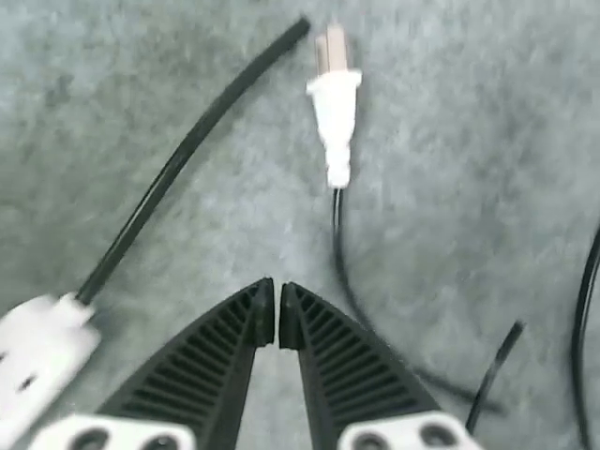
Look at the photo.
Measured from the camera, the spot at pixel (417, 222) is 179 millimetres away.
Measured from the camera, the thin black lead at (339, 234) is 176 millimetres away.
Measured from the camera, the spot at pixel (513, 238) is 183 millimetres away.
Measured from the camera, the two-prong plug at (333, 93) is 164 millimetres away.
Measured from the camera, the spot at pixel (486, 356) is 184 millimetres away.
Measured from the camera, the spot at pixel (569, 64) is 182 millimetres away.
